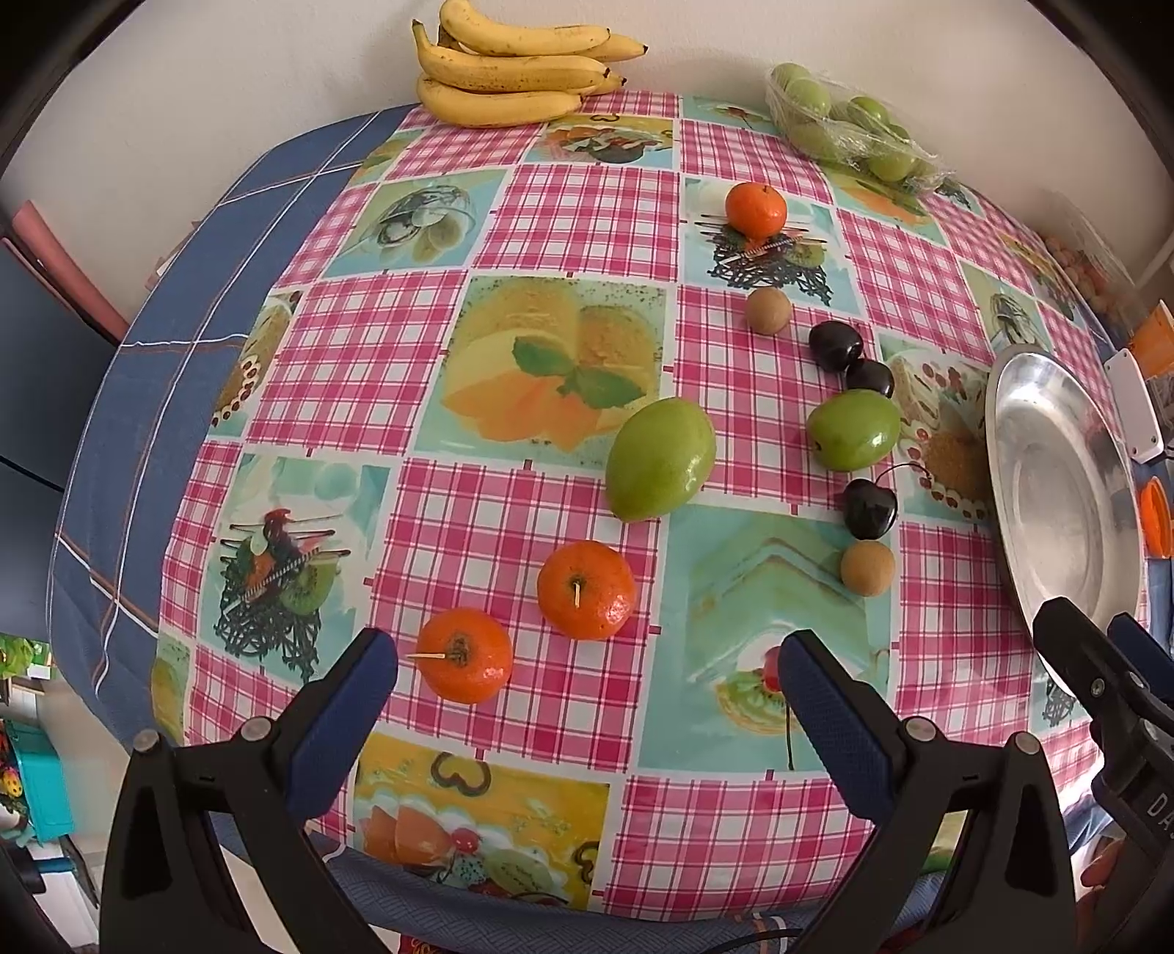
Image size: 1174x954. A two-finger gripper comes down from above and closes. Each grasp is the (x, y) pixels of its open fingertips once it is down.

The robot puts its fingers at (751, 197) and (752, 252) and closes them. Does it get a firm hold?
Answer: Yes

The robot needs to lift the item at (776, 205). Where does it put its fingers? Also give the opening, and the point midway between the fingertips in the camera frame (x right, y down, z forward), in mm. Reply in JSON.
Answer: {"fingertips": [[701, 200], [806, 246]], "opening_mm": 76, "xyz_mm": [110, -185, 238]}

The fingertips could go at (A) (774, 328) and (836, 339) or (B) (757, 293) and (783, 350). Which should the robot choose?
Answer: B

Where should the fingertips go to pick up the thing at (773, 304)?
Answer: [[729, 314], [795, 324]]

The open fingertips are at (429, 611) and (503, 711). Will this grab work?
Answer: Yes

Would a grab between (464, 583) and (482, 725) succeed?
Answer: Yes

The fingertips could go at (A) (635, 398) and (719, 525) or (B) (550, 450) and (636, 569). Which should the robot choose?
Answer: A

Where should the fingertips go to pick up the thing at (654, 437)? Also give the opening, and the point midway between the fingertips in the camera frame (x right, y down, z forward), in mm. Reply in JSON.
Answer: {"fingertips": [[619, 415], [696, 530]], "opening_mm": 61, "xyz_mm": [30, -15, 190]}

